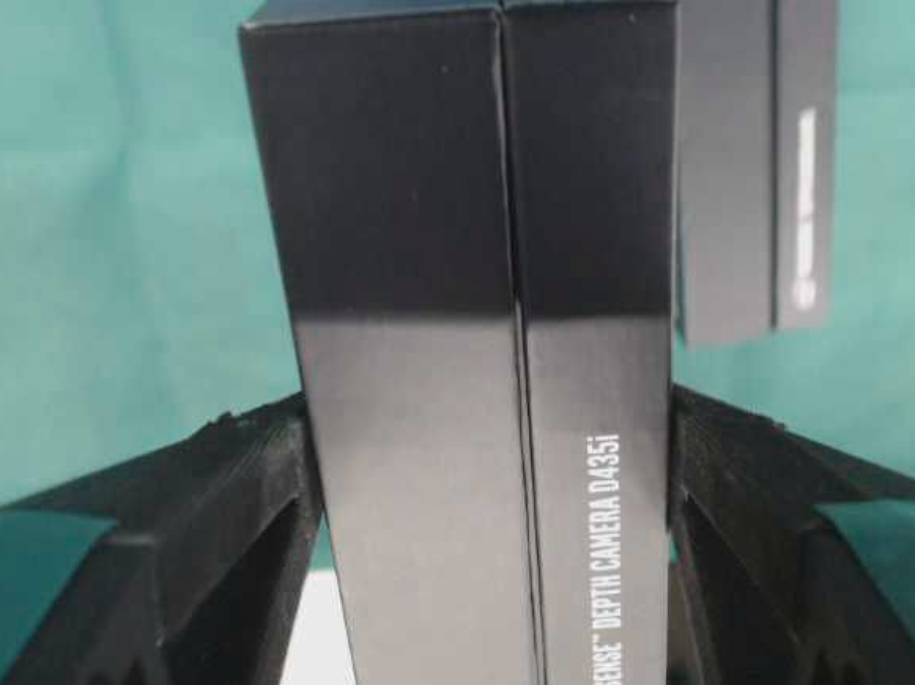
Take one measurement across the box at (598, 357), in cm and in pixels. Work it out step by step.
Physical size ≈ 2.0 cm
Endpoints: (526, 357), (668, 357)
Size in the image = 668 - 526 = 142 px
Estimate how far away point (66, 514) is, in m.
0.101
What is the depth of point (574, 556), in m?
0.155
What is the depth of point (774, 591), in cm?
11.3
